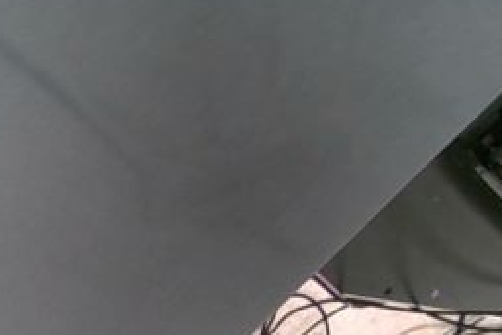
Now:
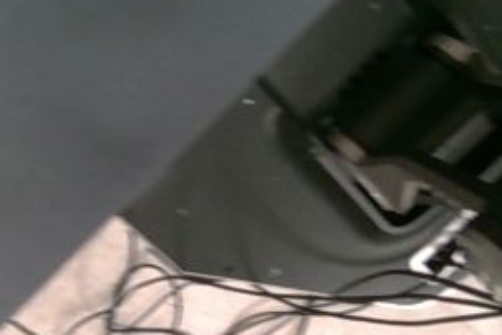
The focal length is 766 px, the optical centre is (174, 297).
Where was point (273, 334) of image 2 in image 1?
out of view
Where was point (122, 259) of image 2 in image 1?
hidden
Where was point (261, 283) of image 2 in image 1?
[421, 304]
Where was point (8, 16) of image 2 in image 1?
out of view
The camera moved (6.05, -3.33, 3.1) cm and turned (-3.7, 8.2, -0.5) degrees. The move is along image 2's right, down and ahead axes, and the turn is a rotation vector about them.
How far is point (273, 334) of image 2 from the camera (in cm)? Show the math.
Match in image 1: out of view, so can't triangulate
Depth ≈ 137.3 cm
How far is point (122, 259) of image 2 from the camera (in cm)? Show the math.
Match in image 1: hidden, so can't triangulate
Depth ≈ 121.6 cm
